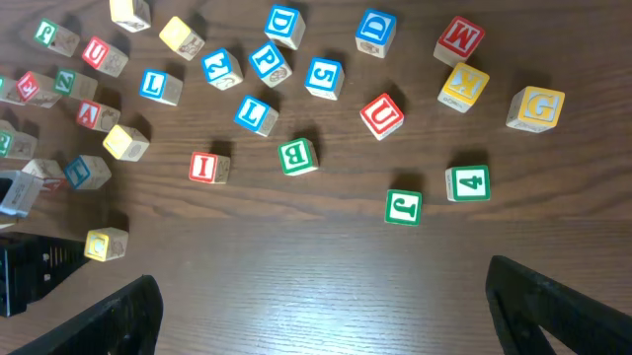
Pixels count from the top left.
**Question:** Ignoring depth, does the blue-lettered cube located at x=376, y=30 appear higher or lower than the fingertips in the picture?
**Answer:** Higher

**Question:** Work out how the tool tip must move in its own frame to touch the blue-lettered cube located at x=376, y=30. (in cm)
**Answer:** Right: 5.8 cm, up: 7.1 cm, forward: 25.9 cm

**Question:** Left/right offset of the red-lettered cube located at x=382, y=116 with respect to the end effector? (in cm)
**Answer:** Right: 6.3 cm

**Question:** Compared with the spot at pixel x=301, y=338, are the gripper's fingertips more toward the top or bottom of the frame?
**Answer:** Top

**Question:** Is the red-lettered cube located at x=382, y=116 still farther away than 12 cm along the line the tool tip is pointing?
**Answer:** Yes

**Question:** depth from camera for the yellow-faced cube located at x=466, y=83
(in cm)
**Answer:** About 28.2 cm

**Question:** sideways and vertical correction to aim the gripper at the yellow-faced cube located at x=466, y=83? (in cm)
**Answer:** Right: 13.4 cm, up: 2.9 cm

